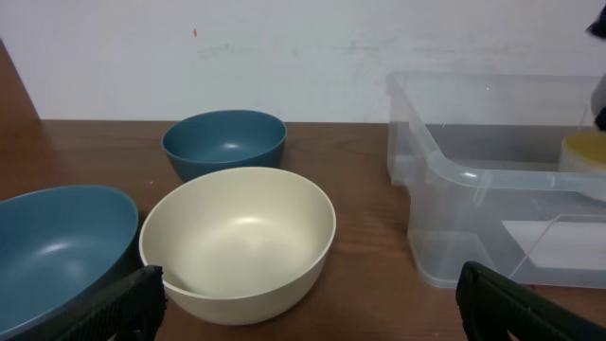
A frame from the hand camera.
Please tell me whether point <454, 245> or point <204, 93> is farther from the camera.
1. point <454, 245> 2. point <204, 93>
2
Please tell me whether point <176, 242> or point <483, 181> is farther from the camera.
1. point <176, 242> 2. point <483, 181>
1
Please tell me whether point <380, 53> or point <400, 287> is farther from the camera.
1. point <380, 53> 2. point <400, 287>
1
Give the depth of point <26, 138> relative to the camera.
1. 54.9 centimetres 2. 29.5 centimetres
1
What's the 3D distance point <26, 138> to point <454, 245>?
1. 454.4 centimetres 2. 130.8 centimetres 3. 243.8 centimetres 4. 70.2 centimetres
4
How far are point <400, 287> and point <204, 93> from each other?
1. 26.7 centimetres 2. 47.7 centimetres 3. 15.0 centimetres 4. 8.4 centimetres
2
